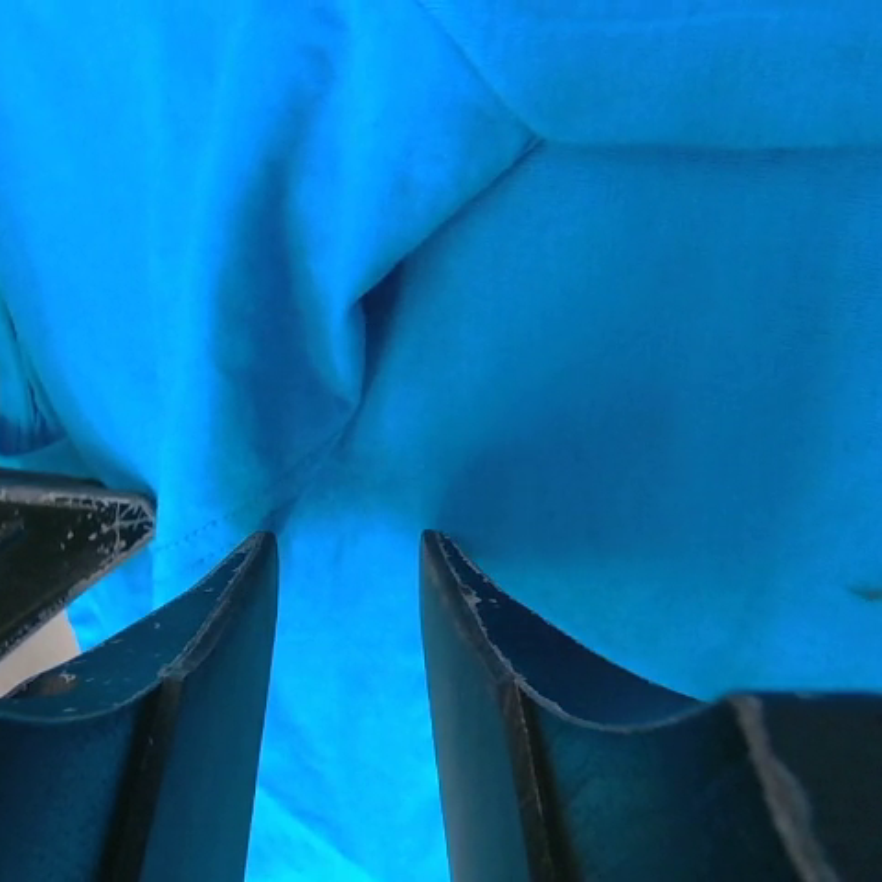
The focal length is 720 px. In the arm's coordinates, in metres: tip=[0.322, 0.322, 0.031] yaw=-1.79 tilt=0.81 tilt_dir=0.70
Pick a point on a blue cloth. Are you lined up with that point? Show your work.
Blue cloth: at (572, 285)
Where the gripper would land if it went straight down: (384, 522)
Gap right in the image ~ 0.036 m
Gap up in the image ~ 0.057 m
Image right, in the arm's axes = (cos(yaw), sin(yaw)) = (cos(-1.79), sin(-1.79)) = (-0.217, -0.976)
Image up, in the arm's axes = (-sin(yaw), cos(yaw)) = (0.976, -0.217)
Move = gap right * image right + gap up * image up = 0.036 * (-0.217, -0.976) + 0.057 * (0.976, -0.217) = (0.048, -0.048) m
New position = tip + move = (0.322, 0.322) + (0.048, -0.048) = (0.370, 0.274) m
Length of the move = sqrt(0.048**2 + (-0.048)**2) = 0.068 m
Lined up (within 0.02 m)? 0.068 >= 0.02, so no
